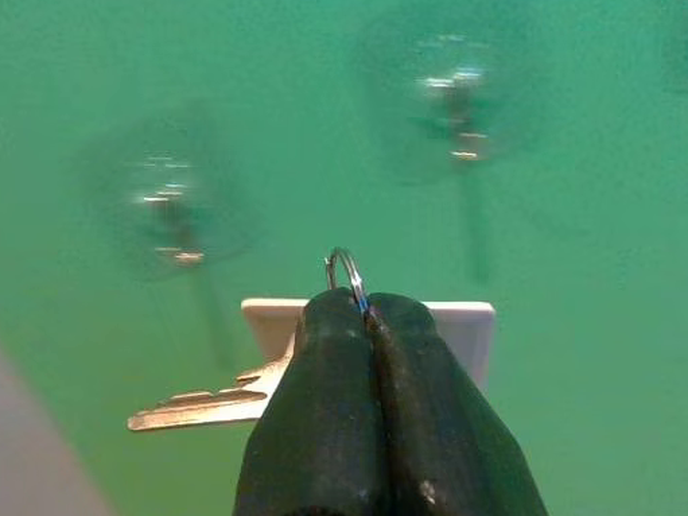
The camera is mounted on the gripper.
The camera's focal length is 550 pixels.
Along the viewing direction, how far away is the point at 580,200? 8.6 inches
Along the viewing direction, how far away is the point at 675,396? 9.9 inches
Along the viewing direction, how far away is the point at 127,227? 8.5 inches
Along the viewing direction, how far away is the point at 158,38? 7.4 inches
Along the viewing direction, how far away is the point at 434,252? 8.8 inches
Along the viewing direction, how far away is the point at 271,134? 8.1 inches
